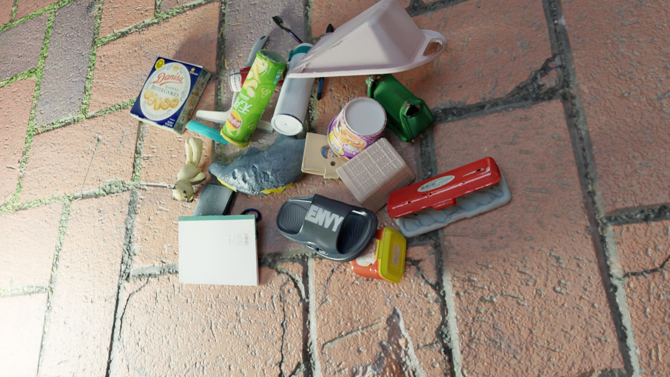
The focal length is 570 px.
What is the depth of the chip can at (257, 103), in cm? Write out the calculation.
Opposite edges: (275, 52), (230, 143)
Actual span parallel to the image plane ≈ 22.5 cm
Span in the image = √((275 - 230)² + (143 - 52)²) = 102 px
Depth = focal length × actual span / span in the image = 570 × 22.5 / 102 = 125.7 cm
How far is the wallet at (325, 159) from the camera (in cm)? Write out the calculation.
Opposite edges: (323, 134), (324, 178)
Actual span parallel to the image plane ≈ 8.8 cm
Span in the image = √((324 - 323)² + (178 - 134)²) = 44 px
Depth = focal length × actual span / span in the image = 570 × 8.8 / 44 = 114.0 cm
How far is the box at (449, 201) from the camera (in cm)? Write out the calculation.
Opposite edges: (392, 218), (503, 177)
Actual span parallel to the image plane ≈ 21.0 cm
Span in the image = √((503 - 392)² + (218 - 177)²) = 118 px
Depth = focal length × actual span / span in the image = 570 × 21.0 / 118 = 101.4 cm
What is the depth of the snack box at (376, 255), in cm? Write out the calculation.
Opposite edges: (350, 261), (405, 261)
Actual span parallel to the image plane ≈ 9.9 cm
Span in the image = 405 - 350 = 55 px
Depth = focal length × actual span / span in the image = 570 × 9.9 / 55 = 102.6 cm
